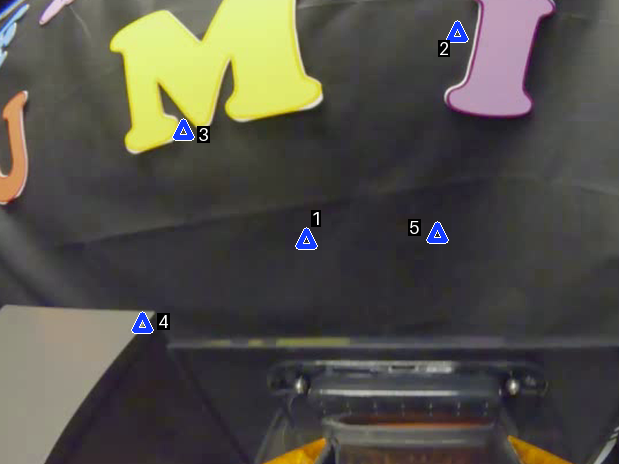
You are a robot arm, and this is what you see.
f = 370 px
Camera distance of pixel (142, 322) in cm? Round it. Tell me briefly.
I'd say 32 cm.

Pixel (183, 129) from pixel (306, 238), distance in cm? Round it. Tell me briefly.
The distance is about 31 cm.

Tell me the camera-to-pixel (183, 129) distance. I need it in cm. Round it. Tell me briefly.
About 57 cm from the camera.

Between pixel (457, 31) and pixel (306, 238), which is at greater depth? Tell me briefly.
That would be pixel (306, 238).

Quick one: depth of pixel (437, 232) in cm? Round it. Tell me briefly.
It's about 60 cm away.

